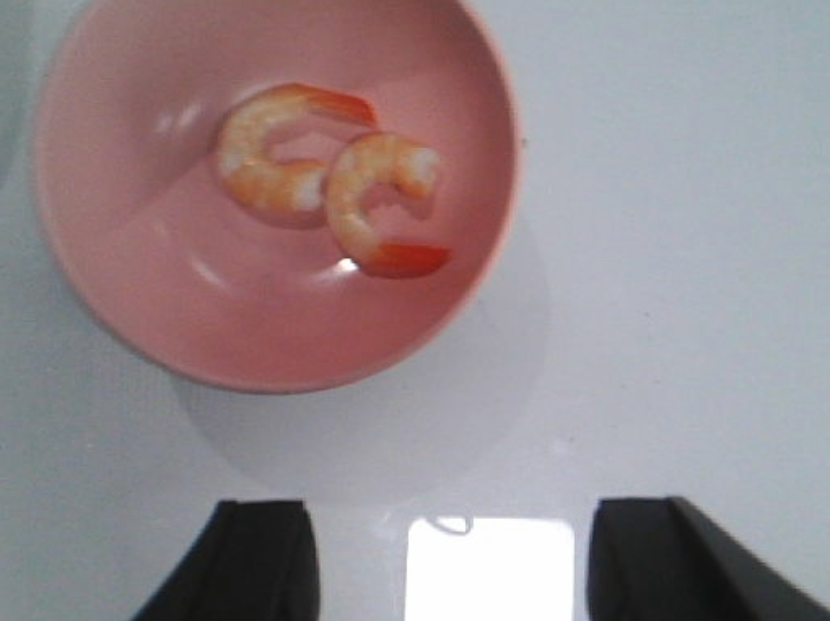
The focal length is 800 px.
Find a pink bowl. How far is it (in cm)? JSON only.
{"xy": [241, 301], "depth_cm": 27.2}
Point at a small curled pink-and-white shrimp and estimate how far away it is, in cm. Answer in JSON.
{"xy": [380, 158], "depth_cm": 27.7}
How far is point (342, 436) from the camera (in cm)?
28.8
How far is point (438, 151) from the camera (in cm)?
27.0
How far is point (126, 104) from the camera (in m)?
0.246
